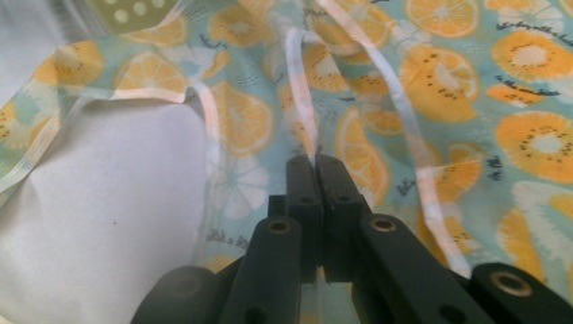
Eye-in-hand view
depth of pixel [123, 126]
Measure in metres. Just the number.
0.189
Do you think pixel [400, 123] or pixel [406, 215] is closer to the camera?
pixel [406, 215]
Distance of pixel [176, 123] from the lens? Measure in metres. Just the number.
0.186
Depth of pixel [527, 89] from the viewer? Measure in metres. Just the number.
0.179
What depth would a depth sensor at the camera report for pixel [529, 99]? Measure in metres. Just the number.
0.174
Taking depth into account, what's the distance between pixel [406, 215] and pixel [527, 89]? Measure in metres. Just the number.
0.126
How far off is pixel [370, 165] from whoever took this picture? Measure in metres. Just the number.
0.156
